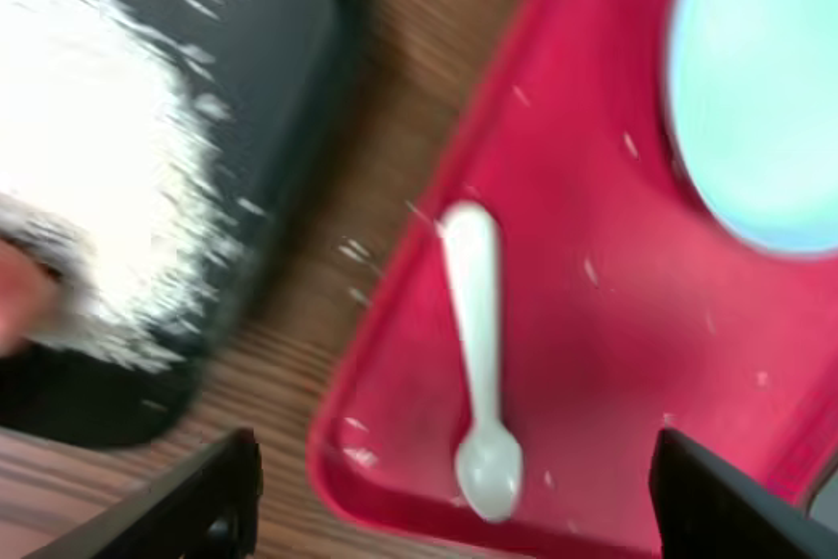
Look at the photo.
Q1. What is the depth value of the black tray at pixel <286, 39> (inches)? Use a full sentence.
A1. The distance between the lens and the black tray at pixel <286, 39> is 7.2 in.

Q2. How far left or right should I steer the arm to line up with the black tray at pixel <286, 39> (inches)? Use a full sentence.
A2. Taken left-right from the claw, the black tray at pixel <286, 39> is located 2.4 in to the left.

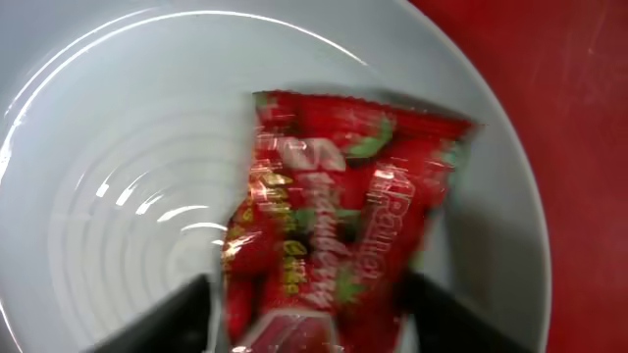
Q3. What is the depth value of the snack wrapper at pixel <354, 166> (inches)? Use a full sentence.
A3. The distance between the lens and the snack wrapper is 3.4 in.

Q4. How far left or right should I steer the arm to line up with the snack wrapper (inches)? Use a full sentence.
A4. Taken left-right from the claw, the snack wrapper is located 0.5 in to the right.

